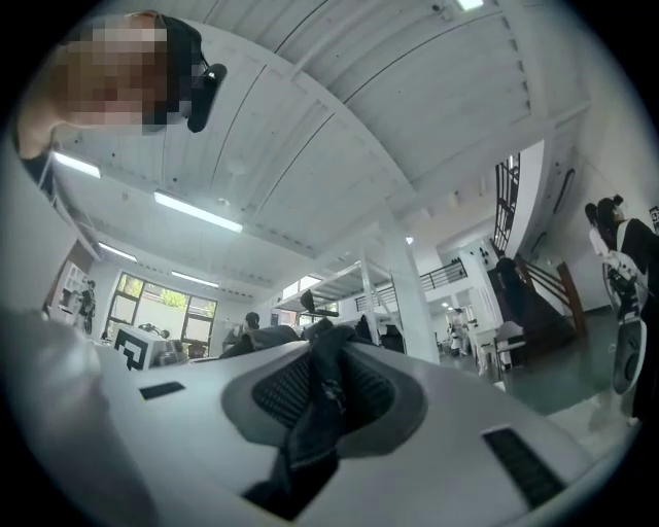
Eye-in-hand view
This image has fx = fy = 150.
Could you estimate how far pixel (391, 208) is from the camera? 183 cm.
What is the depth value of pixel (366, 217)? 210 cm.
Find the distance between pixel (242, 314) and pixel (275, 147). 501 cm.
how about pixel (428, 329), is it farther than 60 cm from the camera
True or false? True.
Taking 340 cm as the threshold, is pixel (444, 303) beyond it from the camera? True or false? True.
At what distance from the camera does pixel (275, 147) appear? 127 cm.
Along the viewing direction, how far away is pixel (242, 314)? 460 cm.
